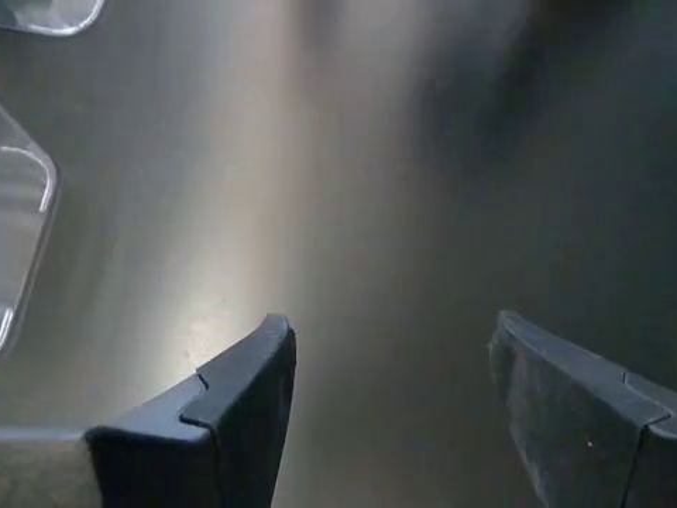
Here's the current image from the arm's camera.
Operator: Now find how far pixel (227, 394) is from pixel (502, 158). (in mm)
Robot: 294
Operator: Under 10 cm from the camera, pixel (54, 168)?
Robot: No
